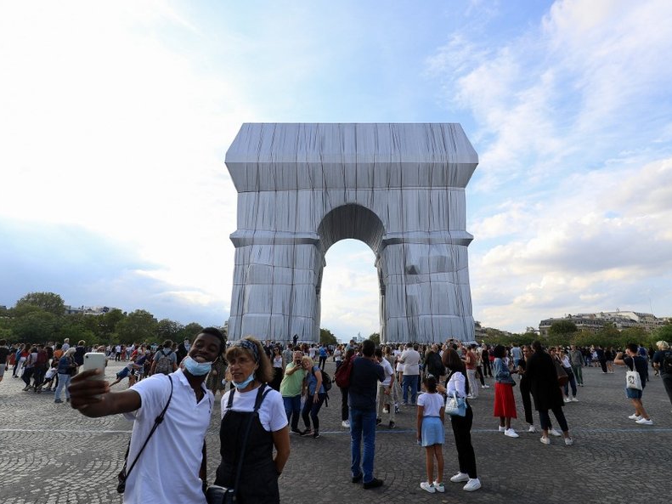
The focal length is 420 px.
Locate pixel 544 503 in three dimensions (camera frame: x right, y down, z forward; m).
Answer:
(1.93, 2.31, 3.84)

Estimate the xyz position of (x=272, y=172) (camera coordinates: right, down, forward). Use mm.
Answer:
(-3937, -4915, 26279)

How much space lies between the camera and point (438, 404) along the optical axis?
438 centimetres

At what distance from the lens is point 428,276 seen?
24403mm

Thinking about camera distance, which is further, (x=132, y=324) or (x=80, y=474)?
(x=132, y=324)

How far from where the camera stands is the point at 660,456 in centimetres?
521

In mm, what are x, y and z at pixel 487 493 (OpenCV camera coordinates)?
(1496, 2382, 4133)

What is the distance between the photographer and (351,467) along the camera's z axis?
185 inches

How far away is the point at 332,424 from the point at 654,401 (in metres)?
7.90

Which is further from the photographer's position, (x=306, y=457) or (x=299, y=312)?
(x=299, y=312)

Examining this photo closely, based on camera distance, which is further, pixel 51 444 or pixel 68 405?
pixel 68 405

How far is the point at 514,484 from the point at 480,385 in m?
9.39

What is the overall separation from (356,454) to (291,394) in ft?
6.25

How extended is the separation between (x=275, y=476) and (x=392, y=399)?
529cm

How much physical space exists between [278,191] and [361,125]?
710cm

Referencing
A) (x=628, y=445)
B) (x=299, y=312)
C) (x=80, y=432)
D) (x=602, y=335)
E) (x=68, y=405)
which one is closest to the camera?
(x=628, y=445)

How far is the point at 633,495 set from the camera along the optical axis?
4.00m

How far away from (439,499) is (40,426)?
6981 millimetres

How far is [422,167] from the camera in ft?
85.1

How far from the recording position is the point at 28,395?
11.5 meters

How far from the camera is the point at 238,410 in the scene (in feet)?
7.56

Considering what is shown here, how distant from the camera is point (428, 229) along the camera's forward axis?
25771mm

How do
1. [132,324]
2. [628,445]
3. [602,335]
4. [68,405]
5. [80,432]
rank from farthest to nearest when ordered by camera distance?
[132,324] → [602,335] → [68,405] → [80,432] → [628,445]
